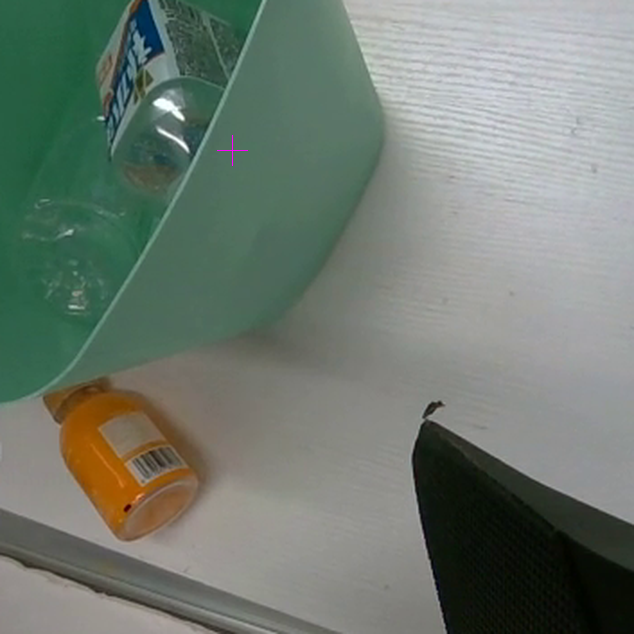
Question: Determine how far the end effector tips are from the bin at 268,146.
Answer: Close to 12.6 cm.

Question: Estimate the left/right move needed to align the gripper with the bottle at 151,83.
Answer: About 2.9 cm left, I think.

